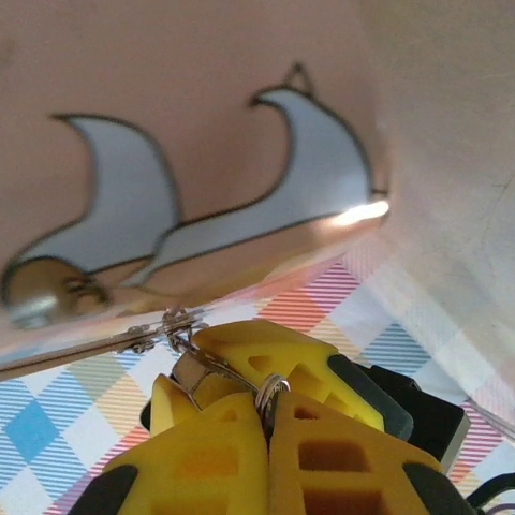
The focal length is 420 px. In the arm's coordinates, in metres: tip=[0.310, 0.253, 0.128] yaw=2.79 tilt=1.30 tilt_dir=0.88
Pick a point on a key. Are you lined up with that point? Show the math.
Key: pixel (268, 393)
Where the gripper would land if it went straight down: right of the picture
Gap right in the picture ≈ -0.005 m
Gap up in the picture ≈ 0.006 m
Picture right, in the arm's axes = (cos(yaw), sin(yaw)) = (cos(2.79), sin(2.79)) = (-0.939, 0.344)
Picture up, in the arm's axes = (-sin(yaw), cos(yaw)) = (-0.344, -0.939)
Move = gap right · picture right + gap up · picture up = -0.005 · (-0.939, 0.344) + 0.006 · (-0.344, -0.939) = (0.003, -0.007) m
Goal = tip + move = (0.310, 0.253) + (0.003, -0.007) = (0.313, 0.246) m
Distance to move = √(0.003² + (-0.007)²) = 0.008 m
Lined up (within 0.02 m)? 0.008 < 0.02, so yes
